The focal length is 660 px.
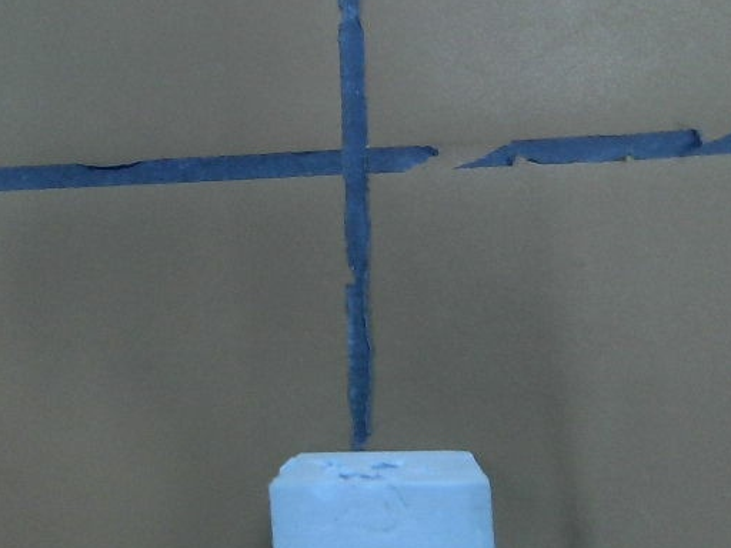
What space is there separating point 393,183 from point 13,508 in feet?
0.627

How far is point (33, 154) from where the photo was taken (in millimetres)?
267

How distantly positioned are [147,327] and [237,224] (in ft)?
0.174

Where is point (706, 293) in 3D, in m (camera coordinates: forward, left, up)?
(0.241, -0.121, -0.007)

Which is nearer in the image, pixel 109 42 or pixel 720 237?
pixel 720 237

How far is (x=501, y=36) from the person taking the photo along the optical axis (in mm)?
257

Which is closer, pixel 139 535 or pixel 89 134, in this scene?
pixel 139 535

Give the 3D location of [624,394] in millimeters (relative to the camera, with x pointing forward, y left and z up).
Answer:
(239, -91, -42)

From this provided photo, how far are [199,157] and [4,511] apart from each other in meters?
0.155

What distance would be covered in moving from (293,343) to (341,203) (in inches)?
2.23

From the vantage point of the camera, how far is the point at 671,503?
234mm

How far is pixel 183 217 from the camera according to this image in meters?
0.259

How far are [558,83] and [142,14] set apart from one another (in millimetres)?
173

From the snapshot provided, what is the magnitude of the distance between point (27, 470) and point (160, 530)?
5.7 cm

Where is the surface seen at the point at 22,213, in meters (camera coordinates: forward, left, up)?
(0.264, 0.141, 0.025)

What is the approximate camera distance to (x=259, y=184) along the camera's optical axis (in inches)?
10.16

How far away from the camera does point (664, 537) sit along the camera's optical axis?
0.764 ft

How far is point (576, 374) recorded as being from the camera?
9.49 inches

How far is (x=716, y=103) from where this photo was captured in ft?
0.813

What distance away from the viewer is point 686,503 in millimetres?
234
